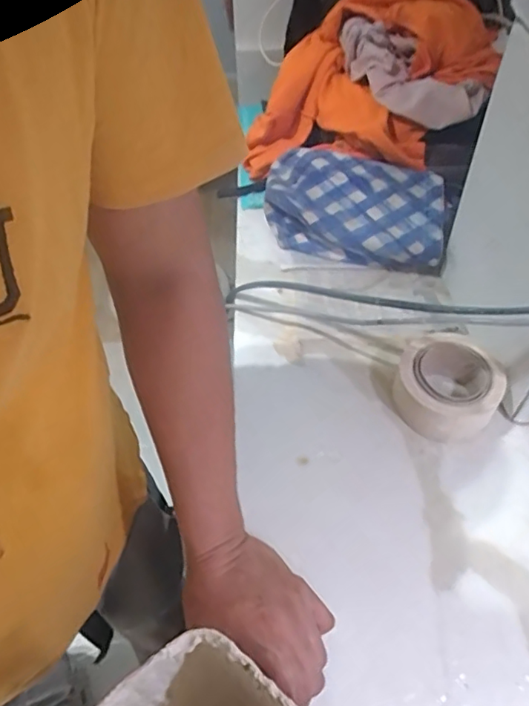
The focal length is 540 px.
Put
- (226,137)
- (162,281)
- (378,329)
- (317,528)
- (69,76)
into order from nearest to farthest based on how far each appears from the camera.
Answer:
1. (69,76)
2. (226,137)
3. (162,281)
4. (317,528)
5. (378,329)

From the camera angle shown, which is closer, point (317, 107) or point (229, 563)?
point (229, 563)

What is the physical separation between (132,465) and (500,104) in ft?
1.657

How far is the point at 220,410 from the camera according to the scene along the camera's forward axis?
0.434 meters

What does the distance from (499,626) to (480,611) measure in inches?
0.68

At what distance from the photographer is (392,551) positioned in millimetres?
494

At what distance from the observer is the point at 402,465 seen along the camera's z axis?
547 millimetres

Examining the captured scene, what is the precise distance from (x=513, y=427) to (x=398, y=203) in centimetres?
31.8

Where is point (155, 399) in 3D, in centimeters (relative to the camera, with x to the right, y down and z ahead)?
(-8.5, 3.6, 42.6)

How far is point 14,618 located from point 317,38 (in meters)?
0.825

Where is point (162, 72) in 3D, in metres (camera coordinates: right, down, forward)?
(-0.052, -0.144, 0.279)

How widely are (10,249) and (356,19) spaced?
709 mm

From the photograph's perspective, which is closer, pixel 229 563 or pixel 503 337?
pixel 229 563

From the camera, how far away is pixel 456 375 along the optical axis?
2.009 feet

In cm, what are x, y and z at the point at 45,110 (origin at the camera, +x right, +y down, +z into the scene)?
(-8.9, -9.9, 22.2)

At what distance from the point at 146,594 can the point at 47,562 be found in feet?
1.077

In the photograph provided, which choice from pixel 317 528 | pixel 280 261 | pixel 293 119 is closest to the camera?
pixel 317 528

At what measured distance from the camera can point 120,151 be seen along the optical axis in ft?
0.925

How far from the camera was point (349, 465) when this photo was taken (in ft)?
1.796

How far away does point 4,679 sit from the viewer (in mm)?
371

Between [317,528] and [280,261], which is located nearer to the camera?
[317,528]

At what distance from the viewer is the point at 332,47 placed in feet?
2.599

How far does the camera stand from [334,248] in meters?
0.729
